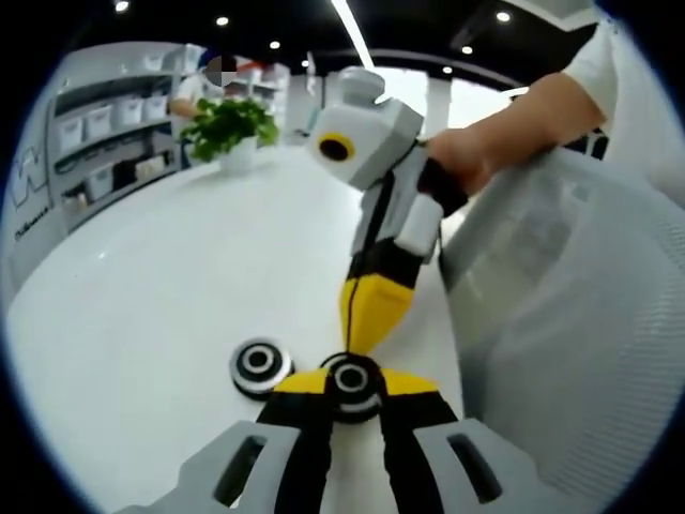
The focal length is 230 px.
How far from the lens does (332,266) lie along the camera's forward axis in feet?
0.81

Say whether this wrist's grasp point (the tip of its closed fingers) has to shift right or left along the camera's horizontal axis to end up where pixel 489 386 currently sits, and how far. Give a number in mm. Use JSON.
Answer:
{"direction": "right", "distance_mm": 112}

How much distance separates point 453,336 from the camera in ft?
0.56

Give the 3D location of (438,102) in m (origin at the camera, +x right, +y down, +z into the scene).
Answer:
(1.853, -3.366, 3.638)

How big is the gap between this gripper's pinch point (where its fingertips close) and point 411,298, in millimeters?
50

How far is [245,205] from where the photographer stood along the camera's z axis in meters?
0.41

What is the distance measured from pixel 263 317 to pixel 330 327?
0.190 ft

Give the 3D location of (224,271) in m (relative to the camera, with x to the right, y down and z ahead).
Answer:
(-0.142, 0.010, 0.230)

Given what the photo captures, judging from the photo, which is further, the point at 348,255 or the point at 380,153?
the point at 348,255

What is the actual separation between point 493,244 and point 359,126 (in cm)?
18.9

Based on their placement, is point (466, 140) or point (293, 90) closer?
point (466, 140)

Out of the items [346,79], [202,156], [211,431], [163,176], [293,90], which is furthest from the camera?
[293,90]

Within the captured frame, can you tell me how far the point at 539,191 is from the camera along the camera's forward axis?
0.531 feet

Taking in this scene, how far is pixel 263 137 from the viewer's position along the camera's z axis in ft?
2.20

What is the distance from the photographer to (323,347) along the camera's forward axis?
161 millimetres

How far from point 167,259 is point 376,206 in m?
0.29

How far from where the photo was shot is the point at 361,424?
11.2cm

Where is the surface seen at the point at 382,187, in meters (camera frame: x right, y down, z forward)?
(0.025, -0.056, 0.164)

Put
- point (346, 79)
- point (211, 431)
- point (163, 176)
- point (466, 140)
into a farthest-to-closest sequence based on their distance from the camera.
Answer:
point (163, 176) > point (466, 140) > point (346, 79) > point (211, 431)

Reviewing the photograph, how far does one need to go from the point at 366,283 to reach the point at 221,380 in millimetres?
123

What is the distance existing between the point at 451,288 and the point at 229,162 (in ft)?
2.49

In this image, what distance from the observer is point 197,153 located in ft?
1.90

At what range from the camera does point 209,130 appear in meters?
0.53

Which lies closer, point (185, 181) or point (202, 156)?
point (202, 156)

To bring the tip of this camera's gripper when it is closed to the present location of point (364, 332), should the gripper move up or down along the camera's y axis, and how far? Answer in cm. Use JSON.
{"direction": "up", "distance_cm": 2.0}

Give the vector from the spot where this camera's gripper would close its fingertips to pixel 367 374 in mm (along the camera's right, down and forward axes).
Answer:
(7, 7, 8)

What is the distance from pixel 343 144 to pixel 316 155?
2.7 centimetres
